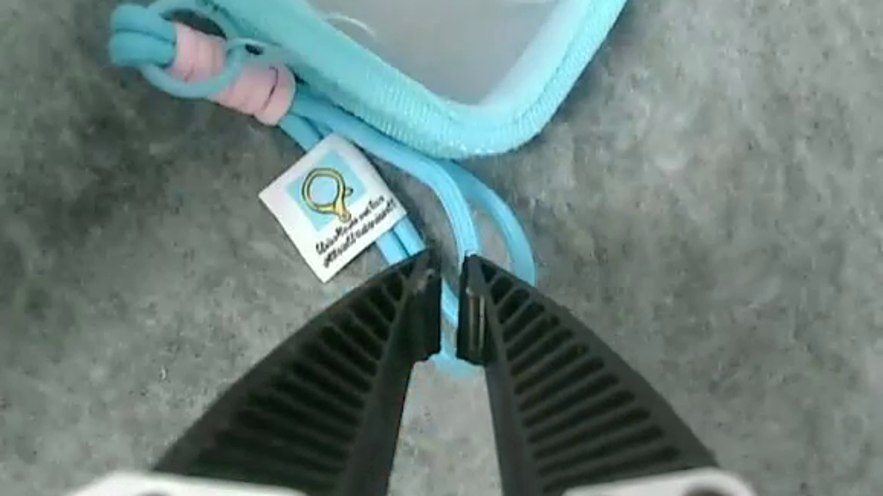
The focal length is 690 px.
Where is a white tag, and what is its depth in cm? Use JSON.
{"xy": [330, 202], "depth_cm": 18.5}
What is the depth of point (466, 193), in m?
0.188
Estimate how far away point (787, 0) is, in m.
0.208
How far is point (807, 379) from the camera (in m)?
0.207
